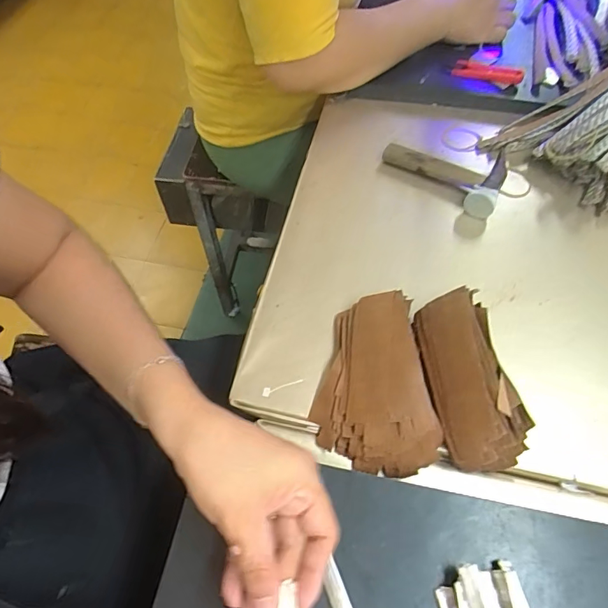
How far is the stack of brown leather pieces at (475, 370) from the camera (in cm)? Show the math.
Opposite edges: (432, 299), (504, 471)
Actual size across the view: about 14.7 cm
Size in the image = sqrt((504 - 432)^2 + (471 - 299)^2) = 186 px
Focal length: about 440 px
Distance = focal length * actual size / size in the image = 440 * 14.7 / 186 = 34.8 cm
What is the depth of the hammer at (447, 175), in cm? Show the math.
Opposite edges: (382, 161), (507, 173)
Actual size across the view: about 14.0 cm
Size in the image = sqrt((507 - 382)^2 + (173 - 161)^2) = 126 px
Distance = focal length * actual size / size in the image = 440 * 14.0 / 126 = 48.9 cm
